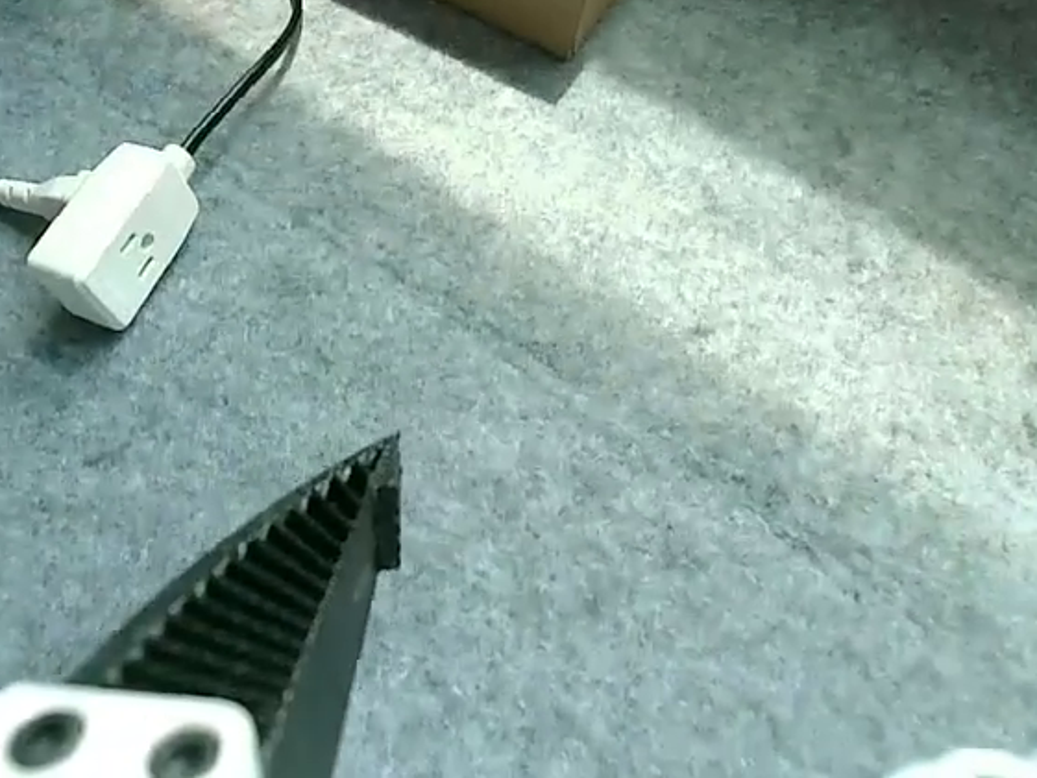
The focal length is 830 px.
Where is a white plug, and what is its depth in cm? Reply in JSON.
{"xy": [106, 250], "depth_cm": 22.2}
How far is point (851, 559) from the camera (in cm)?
22.7
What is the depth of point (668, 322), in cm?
25.4
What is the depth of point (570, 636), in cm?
21.4
